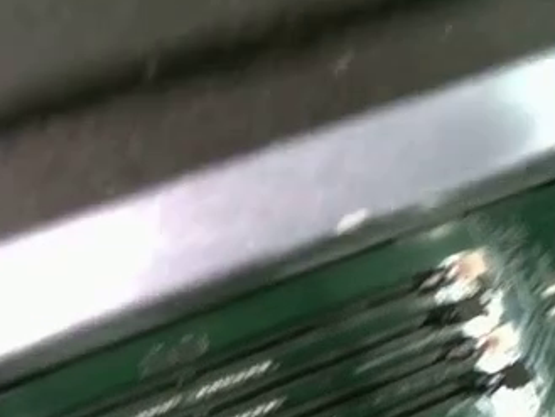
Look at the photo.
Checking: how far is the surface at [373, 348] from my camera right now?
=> The camera is 17.6 centimeters from the surface at [373, 348].
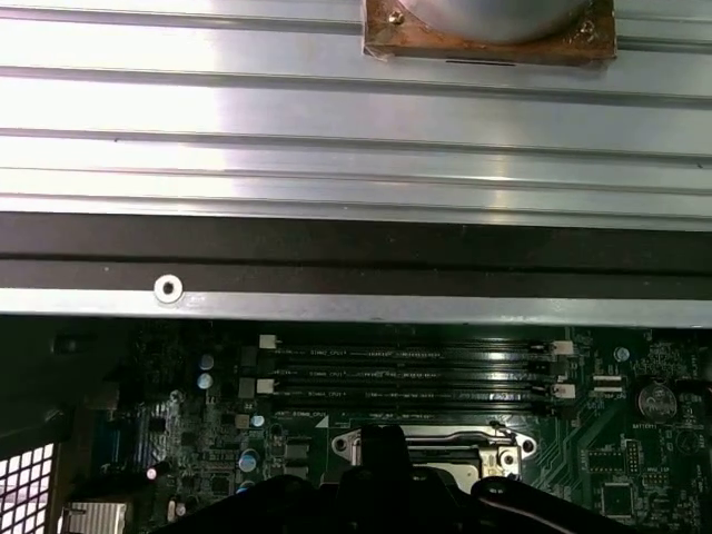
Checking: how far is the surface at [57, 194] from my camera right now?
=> The camera is 25.6 centimeters from the surface at [57, 194].
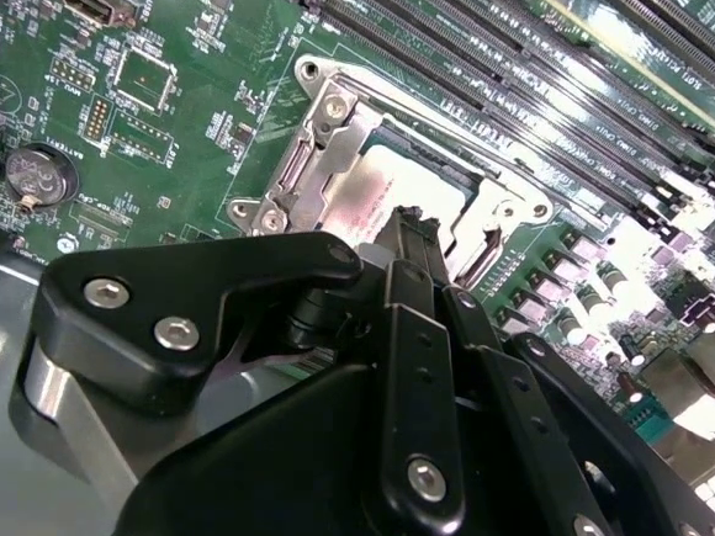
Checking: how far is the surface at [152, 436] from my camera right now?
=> The camera is 6.9 centimeters from the surface at [152, 436].
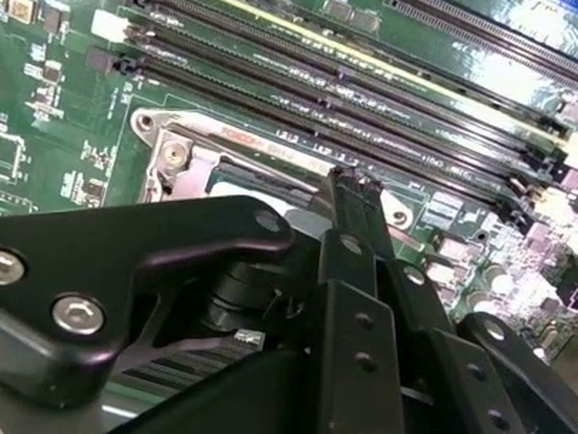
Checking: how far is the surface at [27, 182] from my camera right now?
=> The camera is 20.0 centimeters from the surface at [27, 182].
